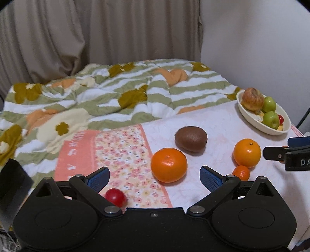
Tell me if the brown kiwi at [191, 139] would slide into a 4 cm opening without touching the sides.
no
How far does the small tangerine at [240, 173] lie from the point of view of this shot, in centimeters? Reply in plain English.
From the lens, the small tangerine at [240, 173] is about 20.3 cm away.
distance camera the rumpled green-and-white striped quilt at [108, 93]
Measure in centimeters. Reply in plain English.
The camera is separated from the rumpled green-and-white striped quilt at [108, 93] by 74.8 cm.
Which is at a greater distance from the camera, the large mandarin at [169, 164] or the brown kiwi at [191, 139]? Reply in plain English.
Depth comparison of the large mandarin at [169, 164] and the brown kiwi at [191, 139]: the farther is the brown kiwi.
